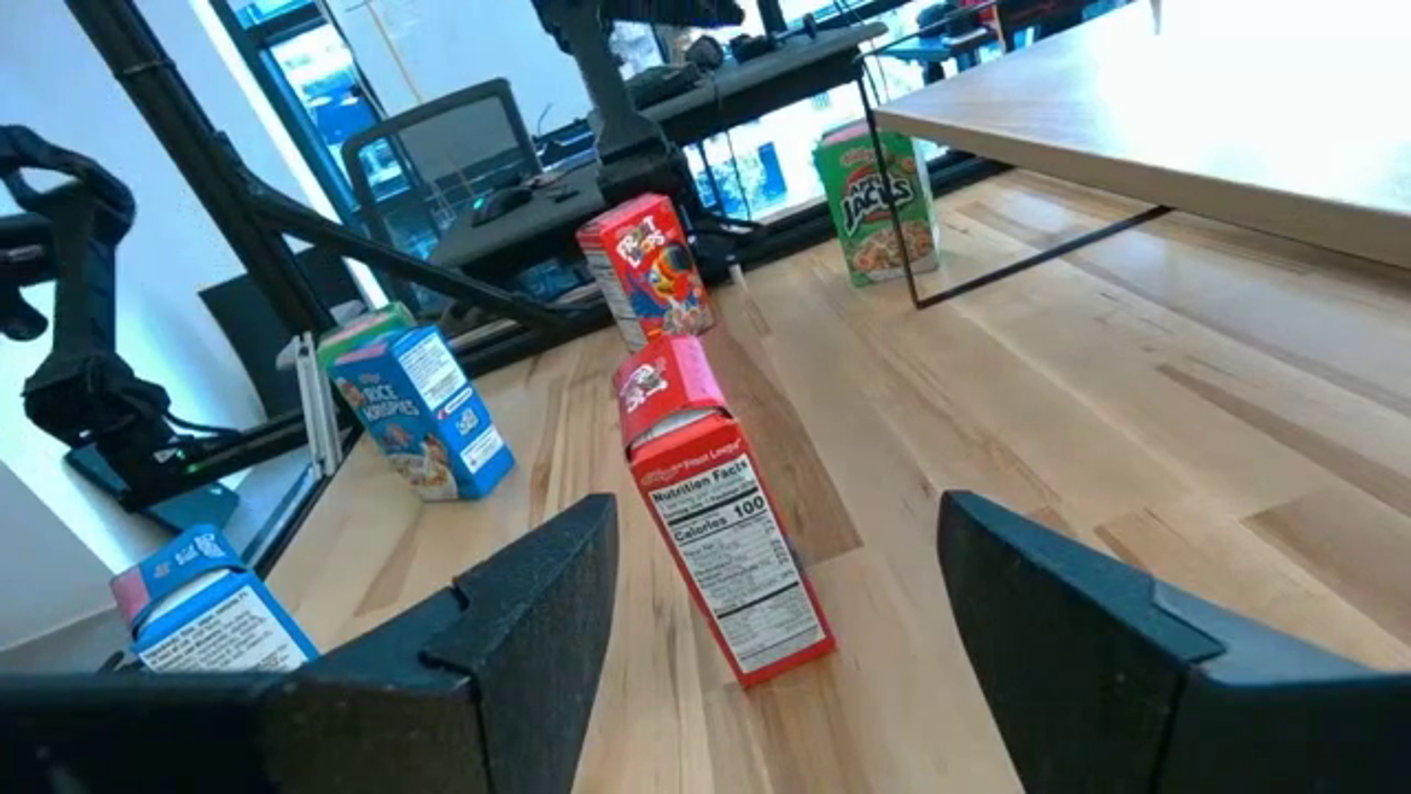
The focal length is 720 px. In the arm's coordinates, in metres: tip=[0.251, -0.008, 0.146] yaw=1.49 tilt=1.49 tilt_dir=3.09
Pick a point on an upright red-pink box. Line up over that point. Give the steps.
Upright red-pink box: at (711, 512)
Where the gripper would land: below the picture
Error right in the picture ≈ -0.039 m
Error up in the picture ≈ 0.114 m
Picture right, in the arm's axes = (cos(yaw), sin(yaw)) = (cos(1.49), sin(1.49)) = (0.081, 0.997)
Picture up, in the arm's axes = (-sin(yaw), cos(yaw)) = (-0.997, 0.081)
Move = error right × picture right + error up × picture up = -0.039 × (0.081, 0.997) + 0.114 × (-0.997, 0.081) = (-0.117, -0.030) m
Goal = tip + move = (0.251, -0.008) + (-0.117, -0.030) = (0.134, -0.038) m
Distance to move = √((-0.117)² + (-0.030)²) = 0.121 m
Lined up before the move (within 0.02 m)? 0.121 ≥ 0.02, so no
